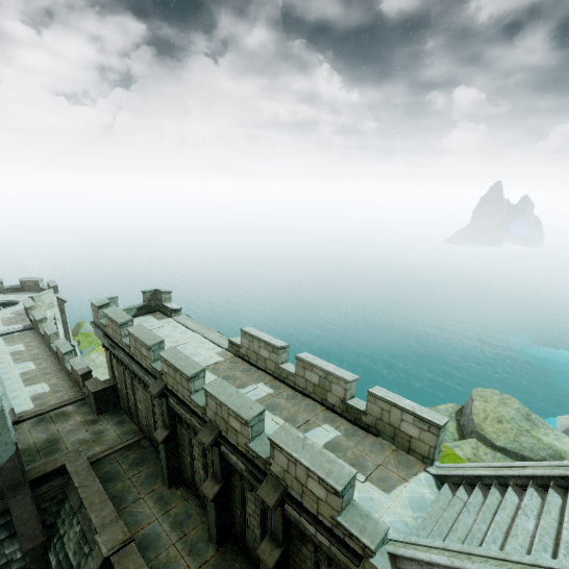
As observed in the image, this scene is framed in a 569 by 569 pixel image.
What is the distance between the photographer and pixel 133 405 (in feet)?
54.5

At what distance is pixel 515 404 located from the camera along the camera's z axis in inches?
693

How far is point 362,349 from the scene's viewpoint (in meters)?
73.8

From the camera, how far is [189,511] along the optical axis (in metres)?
12.4

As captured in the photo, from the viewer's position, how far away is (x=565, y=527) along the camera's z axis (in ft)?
17.6

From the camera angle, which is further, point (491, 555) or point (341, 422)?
point (341, 422)

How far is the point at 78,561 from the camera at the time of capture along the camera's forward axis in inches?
447

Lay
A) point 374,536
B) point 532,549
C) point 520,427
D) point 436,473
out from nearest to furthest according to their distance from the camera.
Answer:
point 532,549 → point 374,536 → point 436,473 → point 520,427

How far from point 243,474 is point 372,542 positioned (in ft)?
14.0

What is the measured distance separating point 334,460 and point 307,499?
121 cm

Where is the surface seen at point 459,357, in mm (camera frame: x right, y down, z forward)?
(36886, 15938, 68683)

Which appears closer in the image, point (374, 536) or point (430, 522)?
point (374, 536)

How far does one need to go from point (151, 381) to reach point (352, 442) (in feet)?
27.3

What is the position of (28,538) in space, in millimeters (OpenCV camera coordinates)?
(-9444, 9449, 11967)

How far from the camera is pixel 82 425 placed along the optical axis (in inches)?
664

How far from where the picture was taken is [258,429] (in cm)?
905

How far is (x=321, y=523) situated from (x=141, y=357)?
9695mm

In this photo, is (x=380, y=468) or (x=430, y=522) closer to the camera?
(x=430, y=522)

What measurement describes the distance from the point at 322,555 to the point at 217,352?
8.95 m

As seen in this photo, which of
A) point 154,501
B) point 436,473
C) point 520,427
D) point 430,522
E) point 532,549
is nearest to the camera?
point 532,549

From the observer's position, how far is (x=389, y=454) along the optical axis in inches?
362

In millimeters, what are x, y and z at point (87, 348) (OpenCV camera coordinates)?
(-26068, 8784, 44234)

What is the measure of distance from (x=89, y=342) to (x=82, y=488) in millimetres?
37761
